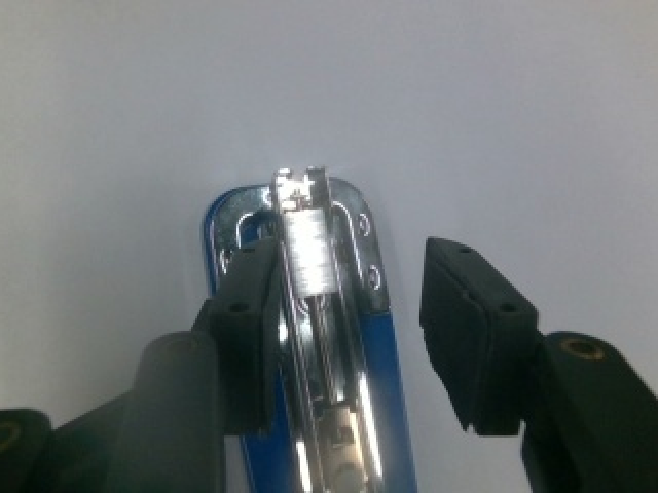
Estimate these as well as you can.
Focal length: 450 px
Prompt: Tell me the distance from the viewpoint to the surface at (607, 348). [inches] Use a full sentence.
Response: The surface at (607, 348) sits 2.7 in from the camera.

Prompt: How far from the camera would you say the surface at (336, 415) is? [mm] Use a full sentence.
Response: Looking through the camera, the surface at (336, 415) is about 119 mm away.

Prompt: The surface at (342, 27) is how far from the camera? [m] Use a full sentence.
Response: The estimated depth of the surface at (342, 27) from the camera is 0.176 m.

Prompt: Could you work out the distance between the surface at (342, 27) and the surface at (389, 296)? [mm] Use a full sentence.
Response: Between the surface at (342, 27) and the surface at (389, 296), the distance is 107 mm.

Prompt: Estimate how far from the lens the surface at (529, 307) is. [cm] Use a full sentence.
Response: The distance from the camera to the surface at (529, 307) is 7.3 cm.

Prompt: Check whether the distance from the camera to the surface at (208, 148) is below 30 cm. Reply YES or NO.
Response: YES

